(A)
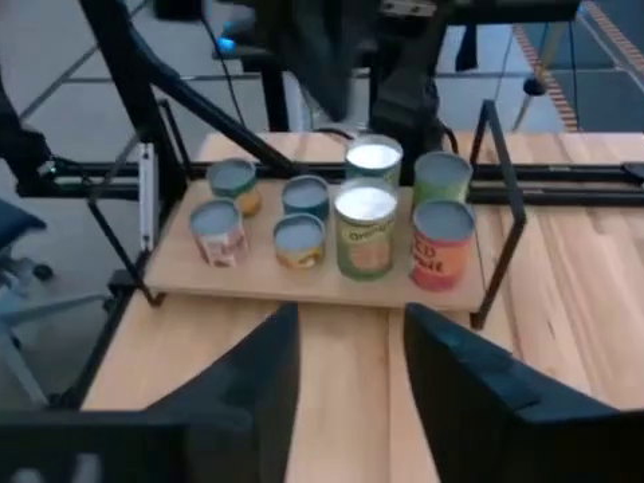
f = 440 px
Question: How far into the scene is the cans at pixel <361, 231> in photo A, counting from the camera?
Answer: Close to 455 mm.

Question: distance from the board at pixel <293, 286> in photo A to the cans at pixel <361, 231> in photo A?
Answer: Just about 113 mm.

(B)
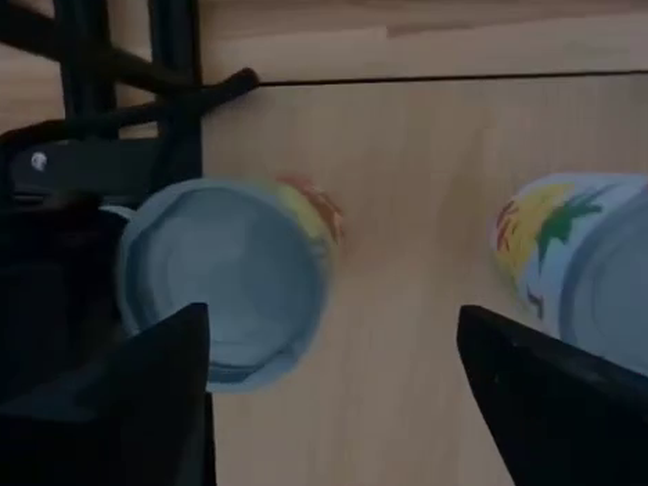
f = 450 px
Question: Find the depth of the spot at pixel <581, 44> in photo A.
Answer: 2919 mm or so.

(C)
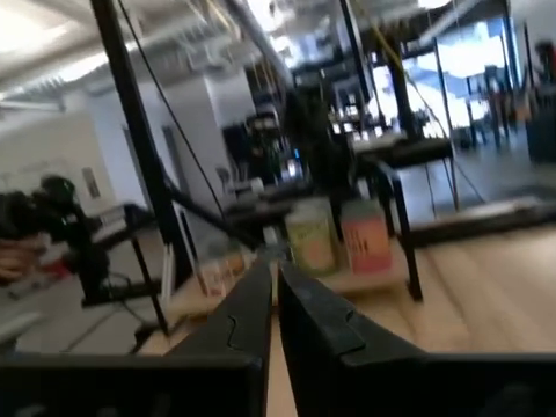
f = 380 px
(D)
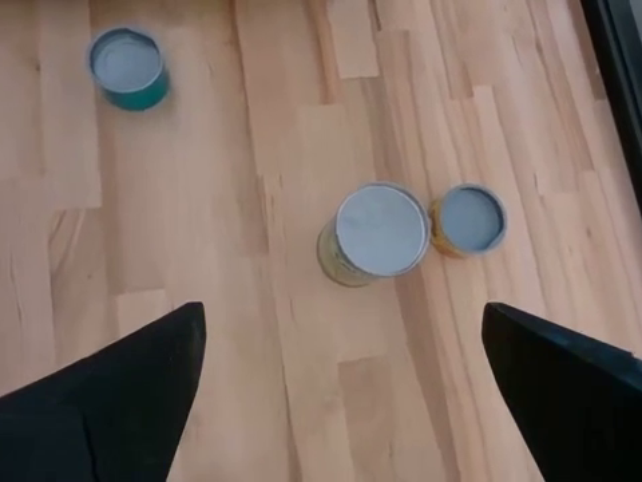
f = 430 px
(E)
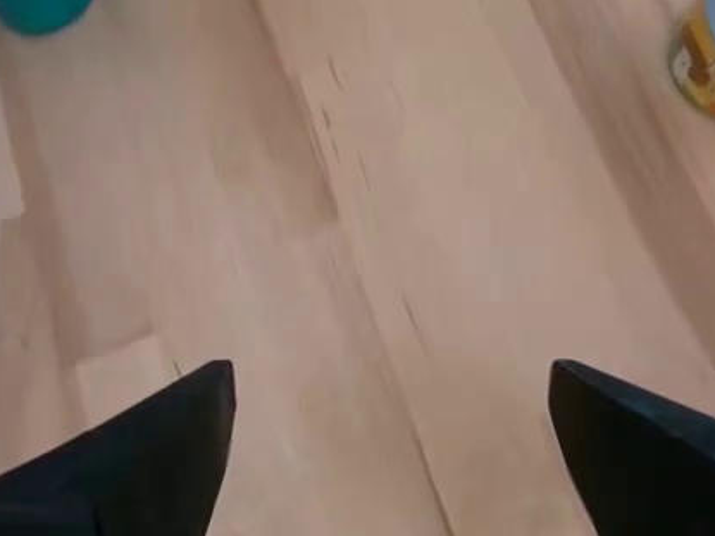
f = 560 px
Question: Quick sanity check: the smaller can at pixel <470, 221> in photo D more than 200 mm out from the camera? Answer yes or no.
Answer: yes

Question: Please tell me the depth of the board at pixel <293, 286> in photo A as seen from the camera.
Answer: The camera is 512 mm from the board at pixel <293, 286> in photo A.

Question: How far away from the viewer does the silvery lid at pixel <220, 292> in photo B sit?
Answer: Its depth is about 134 mm.

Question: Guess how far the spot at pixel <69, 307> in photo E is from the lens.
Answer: Estimated at 250 mm.

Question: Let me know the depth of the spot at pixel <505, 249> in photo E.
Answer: 232 mm or so.

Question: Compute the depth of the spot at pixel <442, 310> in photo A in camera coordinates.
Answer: Maybe 527 mm.

